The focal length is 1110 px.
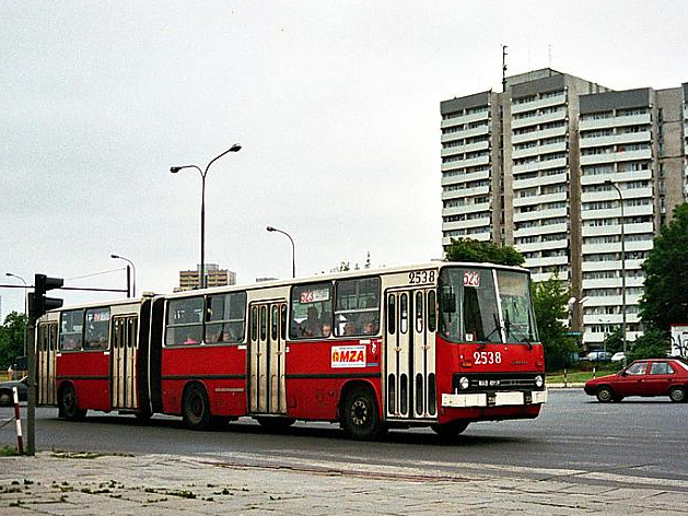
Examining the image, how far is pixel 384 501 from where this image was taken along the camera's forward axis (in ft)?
36.3

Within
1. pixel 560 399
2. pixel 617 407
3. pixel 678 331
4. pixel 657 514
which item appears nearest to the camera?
pixel 657 514

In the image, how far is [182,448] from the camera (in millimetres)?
19750

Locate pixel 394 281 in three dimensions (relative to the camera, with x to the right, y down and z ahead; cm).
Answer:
(94, 44, 2070)

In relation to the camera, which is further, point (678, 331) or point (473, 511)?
point (678, 331)

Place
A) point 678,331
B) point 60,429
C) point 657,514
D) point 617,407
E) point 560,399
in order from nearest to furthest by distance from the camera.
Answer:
point 657,514 → point 60,429 → point 617,407 → point 560,399 → point 678,331

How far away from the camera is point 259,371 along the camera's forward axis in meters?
23.7

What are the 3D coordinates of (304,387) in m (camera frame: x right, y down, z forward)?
(-0.80, 2.62, 22.44)

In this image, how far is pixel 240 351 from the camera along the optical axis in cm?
2444

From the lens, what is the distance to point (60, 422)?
30.0 meters

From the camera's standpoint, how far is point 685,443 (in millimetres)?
19496

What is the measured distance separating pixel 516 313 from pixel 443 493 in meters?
9.01

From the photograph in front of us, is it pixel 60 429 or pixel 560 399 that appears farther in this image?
pixel 560 399

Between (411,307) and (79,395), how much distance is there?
13475mm

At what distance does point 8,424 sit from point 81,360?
259cm

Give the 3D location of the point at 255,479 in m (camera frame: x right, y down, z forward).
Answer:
(-1.06, 2.65, 13.27)

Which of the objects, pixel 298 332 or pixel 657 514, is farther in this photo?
pixel 298 332

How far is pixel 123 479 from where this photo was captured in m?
12.9

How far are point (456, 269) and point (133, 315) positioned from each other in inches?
441

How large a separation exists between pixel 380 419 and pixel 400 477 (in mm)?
6685

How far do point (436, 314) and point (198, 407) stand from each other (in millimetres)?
8251

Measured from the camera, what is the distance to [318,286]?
22.5 m

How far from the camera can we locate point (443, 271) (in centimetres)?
1980
